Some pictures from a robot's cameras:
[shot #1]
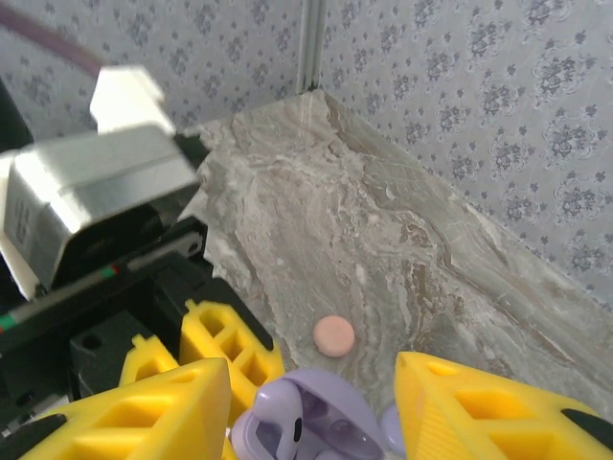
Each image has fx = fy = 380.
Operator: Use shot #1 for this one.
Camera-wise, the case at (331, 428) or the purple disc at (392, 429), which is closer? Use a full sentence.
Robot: Looking at the case at (331, 428) and the purple disc at (392, 429), what sits nearer the lens is the case.
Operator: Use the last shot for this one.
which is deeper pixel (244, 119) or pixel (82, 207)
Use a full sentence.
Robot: Ranking pixel (244, 119) and pixel (82, 207) by depth, the farther comes out as pixel (244, 119).
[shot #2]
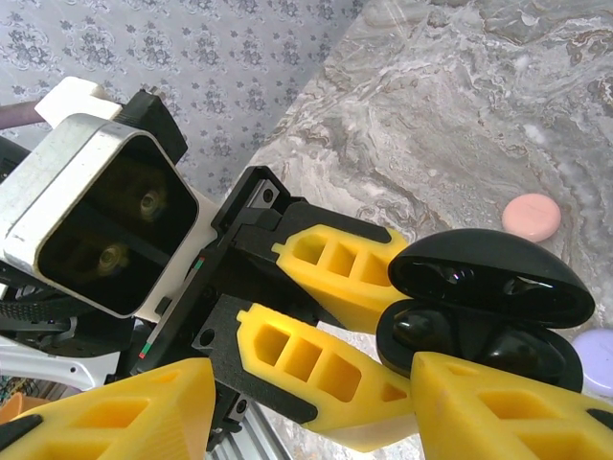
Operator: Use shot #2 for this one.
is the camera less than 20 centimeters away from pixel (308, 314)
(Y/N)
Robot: Y
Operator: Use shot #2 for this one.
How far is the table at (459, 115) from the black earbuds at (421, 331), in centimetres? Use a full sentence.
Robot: The real-world distance between the table at (459, 115) and the black earbuds at (421, 331) is approximately 44.9 centimeters.
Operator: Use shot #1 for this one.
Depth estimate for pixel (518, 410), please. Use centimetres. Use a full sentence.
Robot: Measured from the camera, pixel (518, 410) is 6.6 centimeters away.
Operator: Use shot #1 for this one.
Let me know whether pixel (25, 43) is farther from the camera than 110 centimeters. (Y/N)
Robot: N
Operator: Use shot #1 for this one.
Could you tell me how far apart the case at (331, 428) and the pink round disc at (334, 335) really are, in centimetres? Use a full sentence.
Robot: The 3D distance between the case at (331, 428) and the pink round disc at (334, 335) comes to 31.5 centimeters.
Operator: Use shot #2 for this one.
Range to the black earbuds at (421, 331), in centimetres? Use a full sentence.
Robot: The range from the camera to the black earbuds at (421, 331) is 9.6 centimeters.
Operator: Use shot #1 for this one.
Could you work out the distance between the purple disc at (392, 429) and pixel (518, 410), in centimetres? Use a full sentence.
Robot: The direct distance between the purple disc at (392, 429) and pixel (518, 410) works out to 36.0 centimeters.
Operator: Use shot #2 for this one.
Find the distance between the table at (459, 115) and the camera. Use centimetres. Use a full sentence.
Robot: Along the camera's viewing axis, the table at (459, 115) is 47.6 centimeters out.
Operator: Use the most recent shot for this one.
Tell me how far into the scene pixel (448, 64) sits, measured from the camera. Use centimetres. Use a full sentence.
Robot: In camera coordinates, pixel (448, 64) has a depth of 52.6 centimeters.
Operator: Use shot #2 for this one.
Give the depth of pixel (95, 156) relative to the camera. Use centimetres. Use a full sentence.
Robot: The depth of pixel (95, 156) is 8.4 centimeters.
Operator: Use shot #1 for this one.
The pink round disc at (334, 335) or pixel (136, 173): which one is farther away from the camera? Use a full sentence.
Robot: Of the two, the pink round disc at (334, 335) and pixel (136, 173), the farther is the pink round disc at (334, 335).
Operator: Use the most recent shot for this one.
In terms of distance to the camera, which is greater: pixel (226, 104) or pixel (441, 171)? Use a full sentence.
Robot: Comparing pixel (226, 104) with pixel (441, 171), the object at greater depth is pixel (226, 104).
